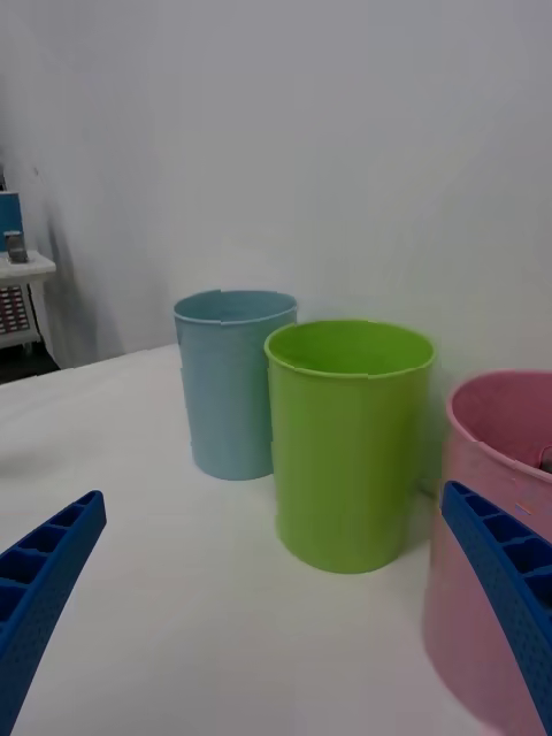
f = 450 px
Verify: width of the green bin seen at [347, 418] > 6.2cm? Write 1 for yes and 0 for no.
1
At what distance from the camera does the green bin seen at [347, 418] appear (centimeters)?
38.4cm
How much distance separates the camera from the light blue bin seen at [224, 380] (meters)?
0.548m
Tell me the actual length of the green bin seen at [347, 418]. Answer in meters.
0.265m
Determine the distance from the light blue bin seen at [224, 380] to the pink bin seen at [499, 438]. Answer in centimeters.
30.4cm
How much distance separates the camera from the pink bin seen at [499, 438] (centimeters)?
37.8cm
